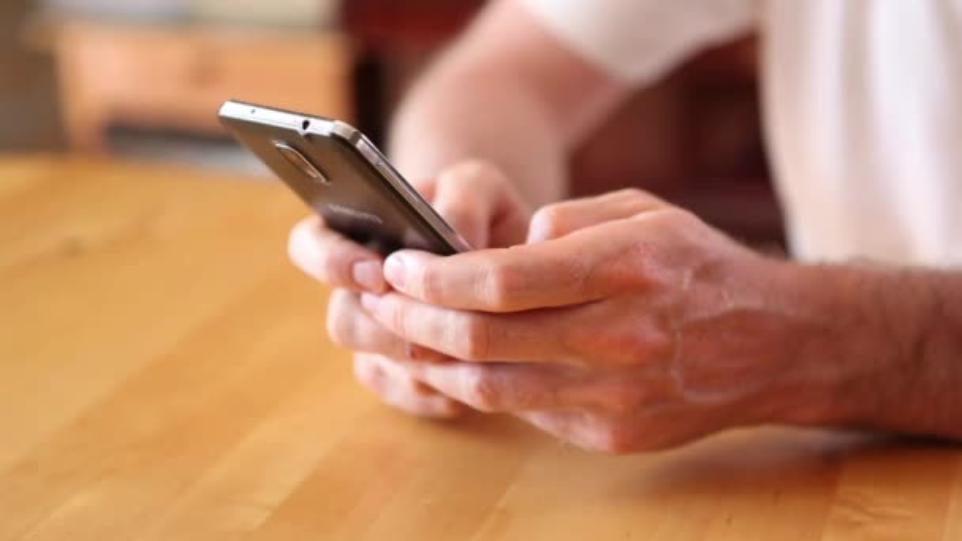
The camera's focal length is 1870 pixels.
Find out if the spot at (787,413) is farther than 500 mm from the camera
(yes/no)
Yes.
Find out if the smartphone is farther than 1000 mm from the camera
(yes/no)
No.
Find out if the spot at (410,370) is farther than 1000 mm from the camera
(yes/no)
No.
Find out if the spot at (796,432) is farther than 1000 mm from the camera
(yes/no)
No.
